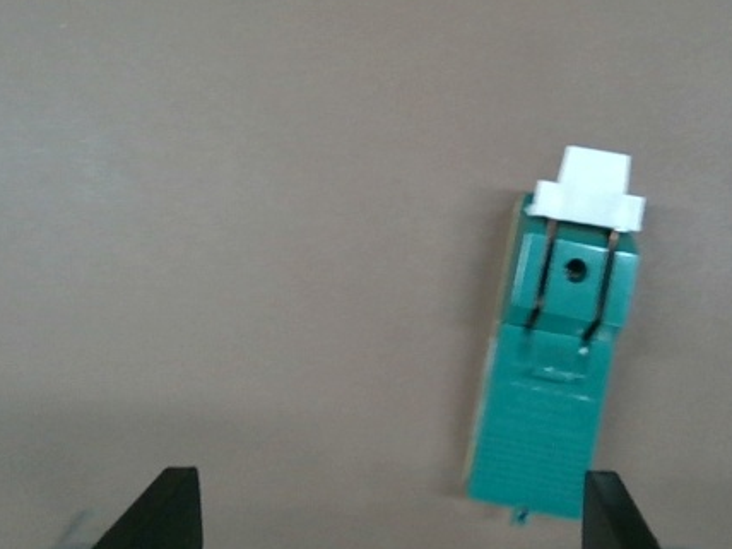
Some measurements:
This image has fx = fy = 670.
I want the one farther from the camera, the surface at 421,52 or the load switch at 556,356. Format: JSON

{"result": "surface at 421,52"}

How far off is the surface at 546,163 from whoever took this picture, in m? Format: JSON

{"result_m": 0.276}

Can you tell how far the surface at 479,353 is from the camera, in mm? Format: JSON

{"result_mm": 275}

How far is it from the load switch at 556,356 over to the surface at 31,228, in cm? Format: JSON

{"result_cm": 22.9}

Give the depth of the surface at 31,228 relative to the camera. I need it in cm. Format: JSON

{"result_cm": 30.2}

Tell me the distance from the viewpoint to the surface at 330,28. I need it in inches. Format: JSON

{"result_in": 11.5}

